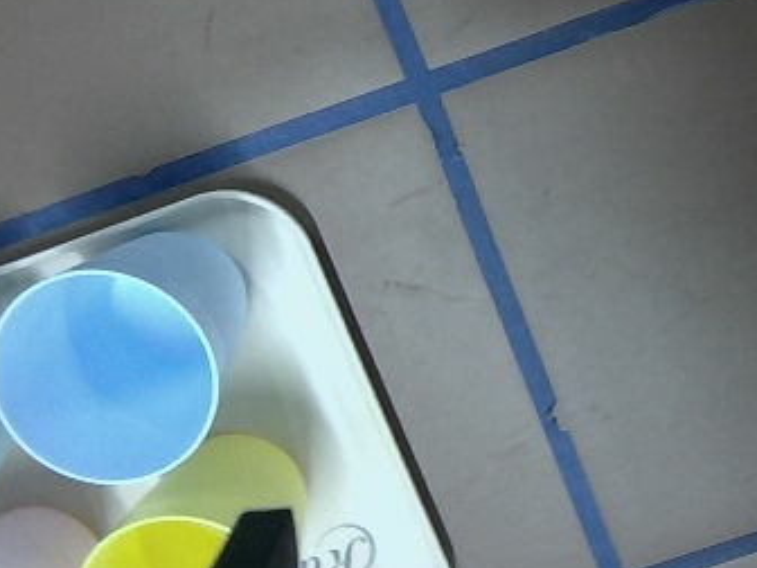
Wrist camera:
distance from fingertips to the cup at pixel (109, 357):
306 millimeters.
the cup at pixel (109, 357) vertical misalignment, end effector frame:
Down: 51 millimeters.
